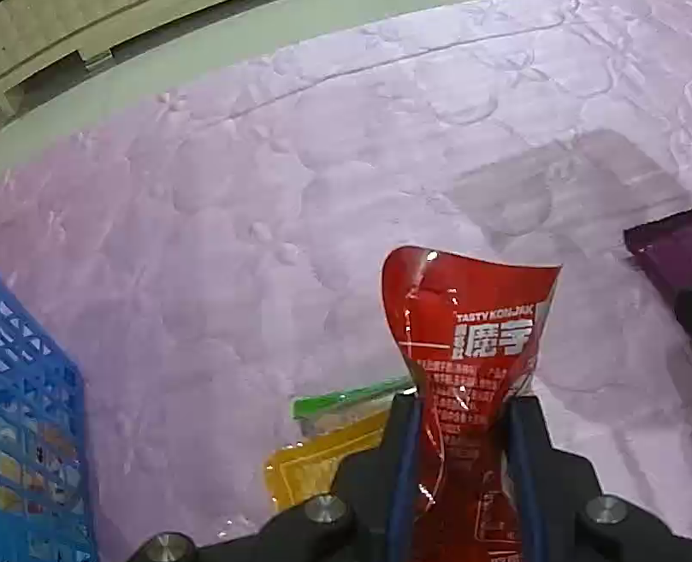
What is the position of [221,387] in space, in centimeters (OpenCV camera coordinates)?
(-5.1, 4.2, 20.4)

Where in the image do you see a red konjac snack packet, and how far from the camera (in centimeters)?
(467, 348), 11.1 centimeters

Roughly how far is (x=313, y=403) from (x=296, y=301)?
47mm

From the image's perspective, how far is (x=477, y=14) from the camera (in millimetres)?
312

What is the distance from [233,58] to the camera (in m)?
1.148

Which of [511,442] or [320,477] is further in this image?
[320,477]

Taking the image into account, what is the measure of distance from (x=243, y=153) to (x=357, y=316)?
12.4cm

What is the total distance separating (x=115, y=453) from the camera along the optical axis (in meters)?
0.198

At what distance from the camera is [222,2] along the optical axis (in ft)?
4.394

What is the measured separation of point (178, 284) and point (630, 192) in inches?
8.40

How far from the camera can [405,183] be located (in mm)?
241

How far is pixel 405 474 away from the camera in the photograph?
0.088 metres

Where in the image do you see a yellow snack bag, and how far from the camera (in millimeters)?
(309,468), 157 millimeters

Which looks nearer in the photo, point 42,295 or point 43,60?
point 42,295

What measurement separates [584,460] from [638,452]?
0.301ft

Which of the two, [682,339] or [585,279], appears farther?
[585,279]

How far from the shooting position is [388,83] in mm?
285

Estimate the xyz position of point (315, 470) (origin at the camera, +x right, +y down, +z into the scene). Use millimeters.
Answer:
(-11, 59, 156)

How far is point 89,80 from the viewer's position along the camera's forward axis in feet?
4.190
